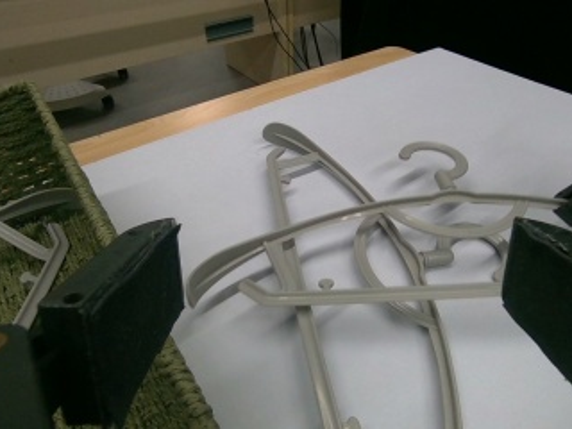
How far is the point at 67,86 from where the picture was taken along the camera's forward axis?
1729 mm

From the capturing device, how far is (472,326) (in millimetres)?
267

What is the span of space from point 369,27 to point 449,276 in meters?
1.31

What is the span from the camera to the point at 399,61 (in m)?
0.63

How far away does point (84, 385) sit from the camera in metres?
0.07

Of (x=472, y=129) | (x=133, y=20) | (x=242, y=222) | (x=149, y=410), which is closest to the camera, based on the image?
(x=149, y=410)

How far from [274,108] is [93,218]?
0.37 metres

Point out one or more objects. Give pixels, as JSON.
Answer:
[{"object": "raised hanger", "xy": [353, 215]}]

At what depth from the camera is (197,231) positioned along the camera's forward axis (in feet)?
1.14

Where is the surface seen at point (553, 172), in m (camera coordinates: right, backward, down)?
(0.285, -0.399, -0.045)

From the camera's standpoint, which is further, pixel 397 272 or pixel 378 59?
pixel 378 59

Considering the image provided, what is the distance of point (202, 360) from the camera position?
0.26 m

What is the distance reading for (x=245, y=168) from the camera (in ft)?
1.36

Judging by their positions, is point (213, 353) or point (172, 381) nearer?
point (172, 381)

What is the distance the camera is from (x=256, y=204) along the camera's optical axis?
37.1 centimetres

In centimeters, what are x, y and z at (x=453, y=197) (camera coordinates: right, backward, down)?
(14.9, -33.9, -1.5)

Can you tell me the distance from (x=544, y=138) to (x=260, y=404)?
1.444ft

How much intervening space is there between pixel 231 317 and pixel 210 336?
20 millimetres
